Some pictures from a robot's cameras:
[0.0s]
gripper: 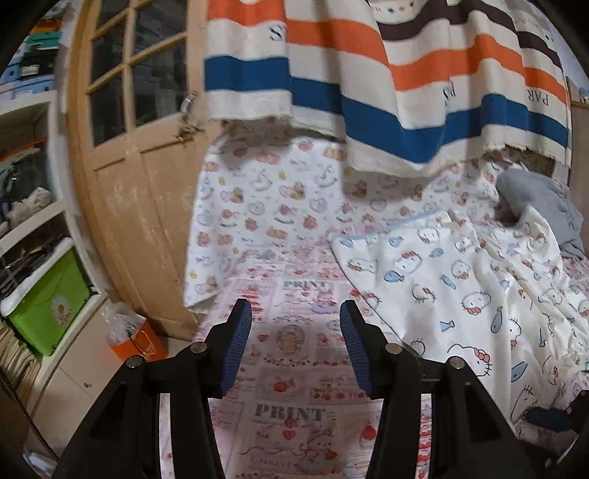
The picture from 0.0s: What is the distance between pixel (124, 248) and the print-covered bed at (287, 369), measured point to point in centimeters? ~98.8 cm
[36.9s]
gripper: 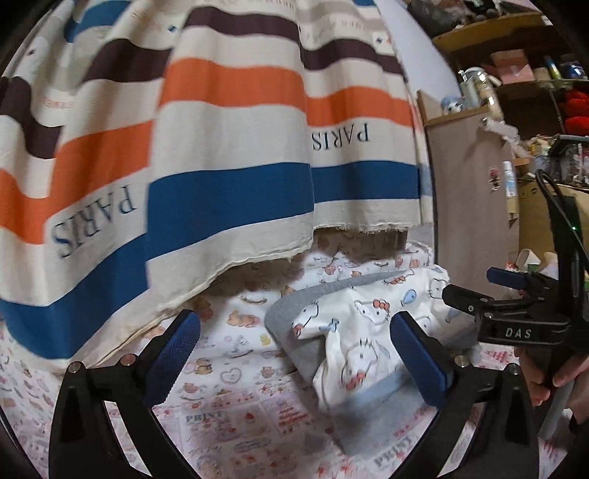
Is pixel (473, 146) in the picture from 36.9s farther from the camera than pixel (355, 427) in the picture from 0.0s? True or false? true
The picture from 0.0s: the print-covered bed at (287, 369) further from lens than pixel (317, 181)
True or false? false
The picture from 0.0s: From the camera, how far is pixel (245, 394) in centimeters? ~15.3 cm
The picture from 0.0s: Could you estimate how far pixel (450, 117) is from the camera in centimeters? ~31.7 cm
